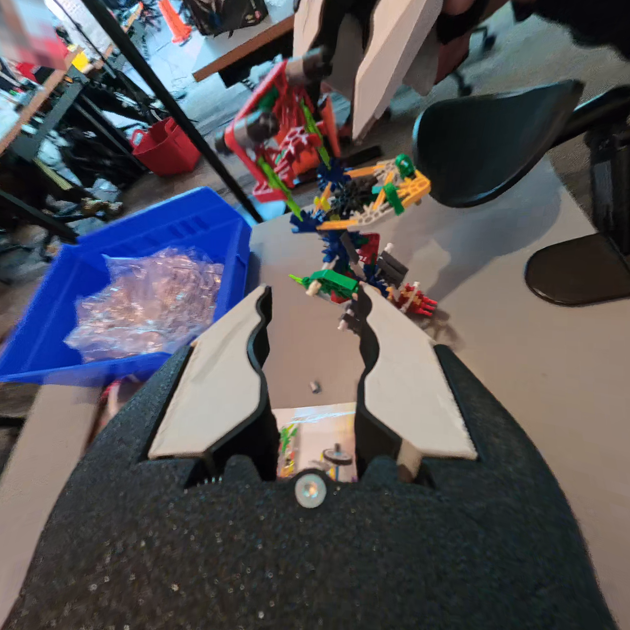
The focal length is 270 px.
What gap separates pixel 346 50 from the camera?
6.48 inches

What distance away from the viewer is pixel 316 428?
9.91 inches

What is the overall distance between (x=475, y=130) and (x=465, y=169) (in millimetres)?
41

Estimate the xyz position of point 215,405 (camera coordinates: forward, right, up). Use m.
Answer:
(0.072, -0.026, -0.024)

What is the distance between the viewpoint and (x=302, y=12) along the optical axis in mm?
149

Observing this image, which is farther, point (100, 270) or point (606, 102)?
point (100, 270)

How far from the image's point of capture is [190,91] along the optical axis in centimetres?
305.6

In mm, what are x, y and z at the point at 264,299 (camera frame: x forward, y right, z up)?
(121, -22, 7)

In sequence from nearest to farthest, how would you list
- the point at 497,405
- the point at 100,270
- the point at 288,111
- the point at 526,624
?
the point at 526,624, the point at 497,405, the point at 288,111, the point at 100,270

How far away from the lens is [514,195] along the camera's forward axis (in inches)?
11.05

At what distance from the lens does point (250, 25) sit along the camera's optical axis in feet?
3.460

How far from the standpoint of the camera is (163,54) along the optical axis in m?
3.970

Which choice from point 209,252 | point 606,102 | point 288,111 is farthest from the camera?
point 209,252

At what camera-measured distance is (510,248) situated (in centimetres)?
25.9

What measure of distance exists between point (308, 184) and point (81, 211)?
1.752m

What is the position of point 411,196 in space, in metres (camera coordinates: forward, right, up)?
(0.121, 0.043, 0.053)

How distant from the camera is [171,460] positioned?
60mm

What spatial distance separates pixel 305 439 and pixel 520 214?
30.3cm

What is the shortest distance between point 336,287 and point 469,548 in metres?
0.133

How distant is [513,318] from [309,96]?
0.228 meters

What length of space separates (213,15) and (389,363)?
1.660 metres

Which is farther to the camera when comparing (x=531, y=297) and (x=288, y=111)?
(x=531, y=297)

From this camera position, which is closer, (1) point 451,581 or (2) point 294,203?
(1) point 451,581
